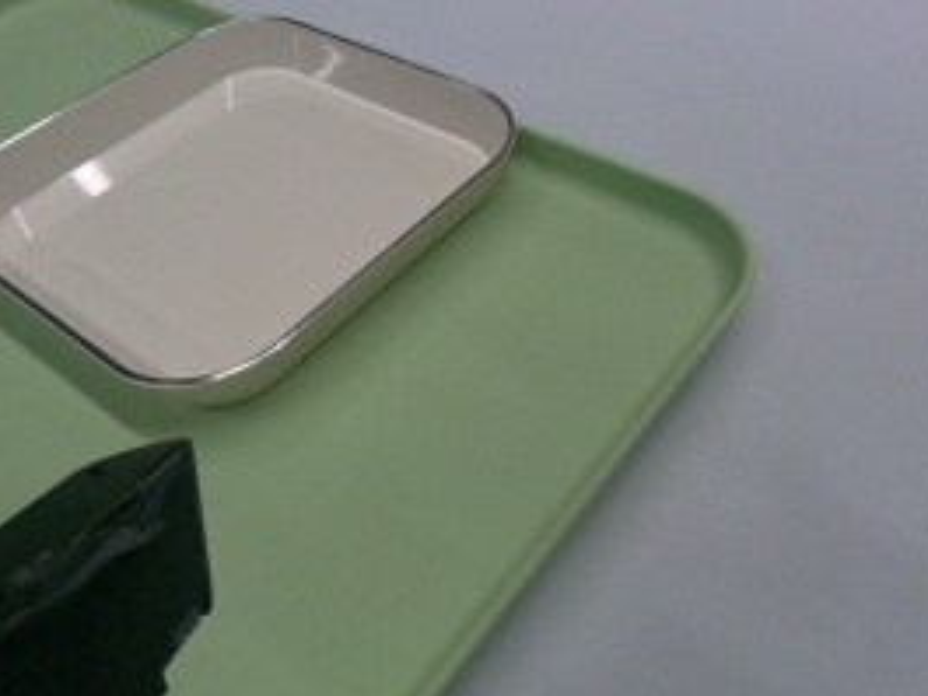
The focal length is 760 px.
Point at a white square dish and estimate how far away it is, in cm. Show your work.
Pixel: (208, 208)
Edge pixels: (59, 326), (372, 52)
Apparent size = √((372 - 59)² + (326 - 52)²) = 416 px
Real size ≈ 14.8 cm
Distance = focal length · real size / apparent size = 760 · 14.8 / 416 = 27.0 cm
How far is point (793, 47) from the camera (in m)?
0.306
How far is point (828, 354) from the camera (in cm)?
21.1
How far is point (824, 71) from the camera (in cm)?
29.5
